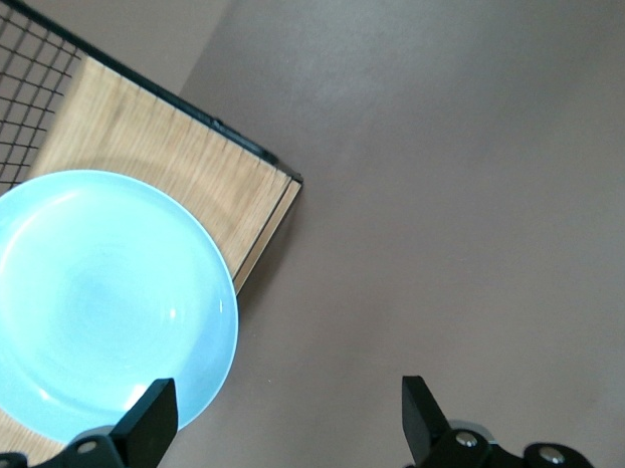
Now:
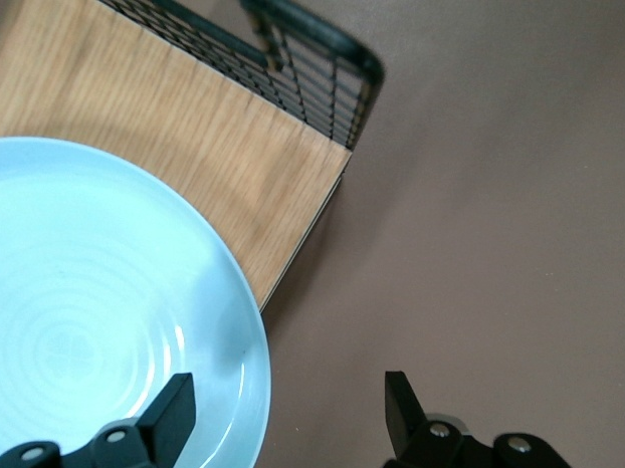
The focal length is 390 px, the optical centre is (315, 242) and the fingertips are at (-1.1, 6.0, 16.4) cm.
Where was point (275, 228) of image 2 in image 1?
[242, 225]
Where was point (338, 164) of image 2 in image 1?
[281, 184]
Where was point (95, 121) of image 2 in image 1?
[126, 156]
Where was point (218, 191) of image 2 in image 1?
[205, 201]
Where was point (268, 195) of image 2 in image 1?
[237, 204]
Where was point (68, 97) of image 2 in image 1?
[108, 141]
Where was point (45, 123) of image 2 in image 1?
[93, 157]
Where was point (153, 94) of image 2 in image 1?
[163, 140]
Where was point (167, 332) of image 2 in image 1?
[172, 294]
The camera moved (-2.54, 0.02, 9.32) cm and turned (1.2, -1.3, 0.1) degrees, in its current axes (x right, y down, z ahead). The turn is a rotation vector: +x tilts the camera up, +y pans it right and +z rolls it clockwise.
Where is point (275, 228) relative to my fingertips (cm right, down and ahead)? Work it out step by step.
In image 1: (242, 225)
Lens distortion: small
Corrected for the turn = (242, 225) rotated by (-1.2, 1.3, -0.1) degrees = (251, 233)
Disparity in x = 251 − 275 = -24 px
Pixels from centre = 251 − 315 = -64 px
Depth = (focal length × move right − pixels from centre × move ahead) / disparity = (390 × (-2.54) − (-64) × 9.32) / (-24) = (-990.6 − (-596.48)) / (-24) = -394.12 / (-24) = 16.4 cm
Right of the camera = (x − centre x) × depth / focal length = (275 − 315) × 16.4 / 390 = -1.7 cm
Down from the camera = (y − centre y) × depth / focal length = (228 − 242) × 16.4 / 390 = -0.6 cm
Offset = (right, down, depth) − fingertips = (-1.7, -0.6, 16.4) − (-1.1, 6.0, 16.4) = (-0.6, -6.6, 0.0) cm
Between the fingers? no
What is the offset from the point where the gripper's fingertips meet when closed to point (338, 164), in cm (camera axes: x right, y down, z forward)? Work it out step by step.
In image 1: (281, 184)
Lens distortion: small
Corrected for the turn = (281, 184) rotated by (-1.2, 1.3, -0.1) degrees = (290, 192)
Disparity in x = 290 − 338 = -48 px
Pixels from centre = 290 − 315 = -25 px
Depth = (focal length × move right − pixels from centre × move ahead) / disparity = (390 × (-2.54) − (-25) × 9.32) / (-48) = (-990.6 − (-233)) / (-48) = -757.6 / (-48) = 15.8 cm
Right of the camera = (x − centre x) × depth / focal length = (338 − 315) × 15.8 / 390 = 0.9 cm
Down from the camera = (y − centre y) × depth / focal length = (164 − 242) × 15.8 / 390 = -3.2 cm
Offset = (right, down, depth) − fingertips = (0.9, -3.2, 15.8) − (-1.1, 6.0, 16.4) = (2.0, -9.2, -0.6) cm
Between the fingers? no
